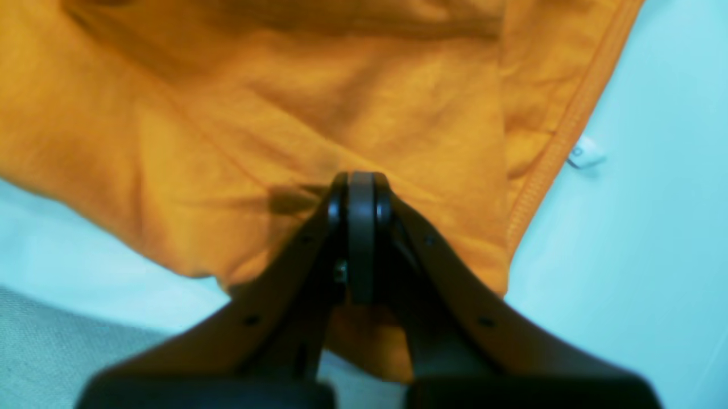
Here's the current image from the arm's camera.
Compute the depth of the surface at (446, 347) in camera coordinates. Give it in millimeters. 65 millimeters
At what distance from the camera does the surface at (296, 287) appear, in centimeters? 6.7 centimeters
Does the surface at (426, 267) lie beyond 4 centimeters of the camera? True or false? True
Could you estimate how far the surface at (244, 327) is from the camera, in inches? 2.2 inches
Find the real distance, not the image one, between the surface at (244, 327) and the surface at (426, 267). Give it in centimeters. 4.1 centimeters
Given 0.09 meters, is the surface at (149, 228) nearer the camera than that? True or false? False
